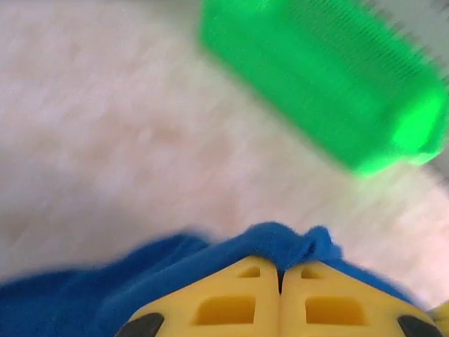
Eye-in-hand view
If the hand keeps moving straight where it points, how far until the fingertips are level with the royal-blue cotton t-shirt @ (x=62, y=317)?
8.7cm
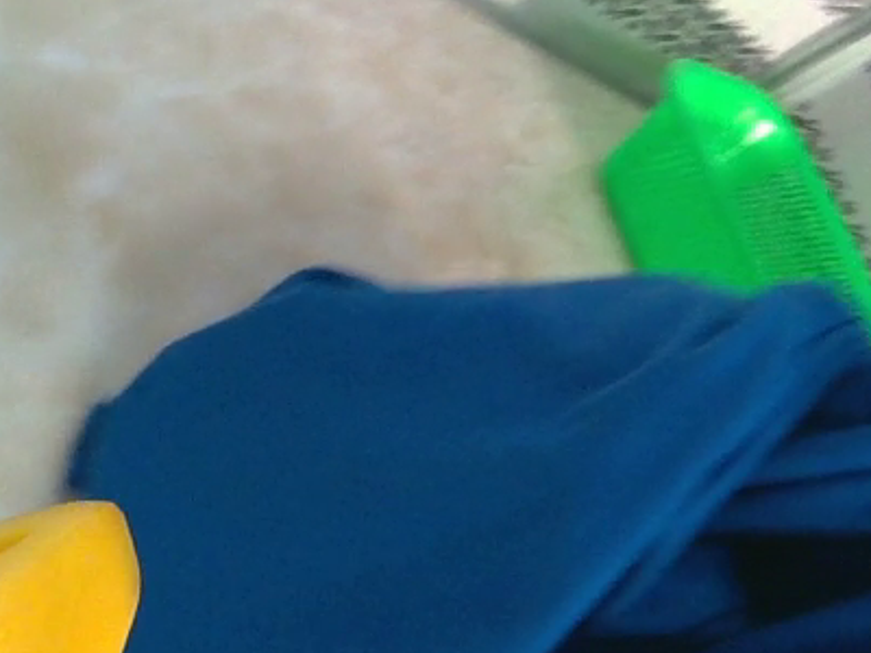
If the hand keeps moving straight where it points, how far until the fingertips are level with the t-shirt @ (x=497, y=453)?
10.3cm
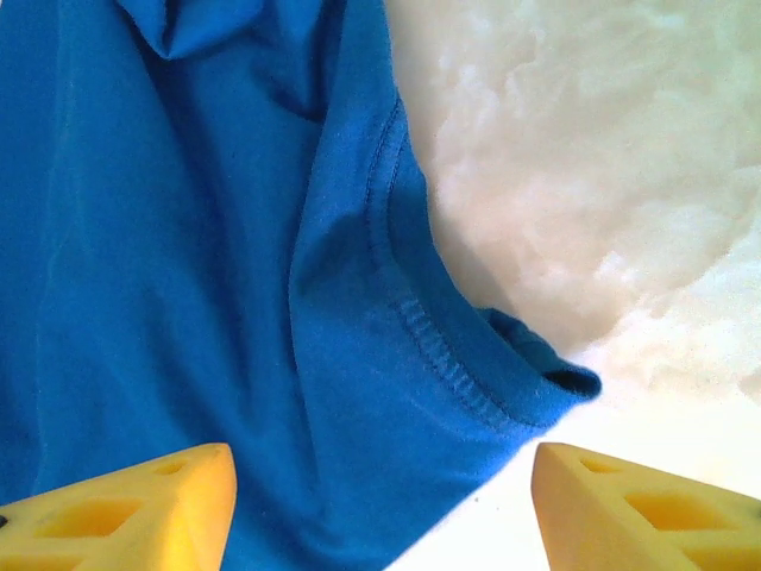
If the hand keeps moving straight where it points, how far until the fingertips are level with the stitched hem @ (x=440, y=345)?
5.9cm
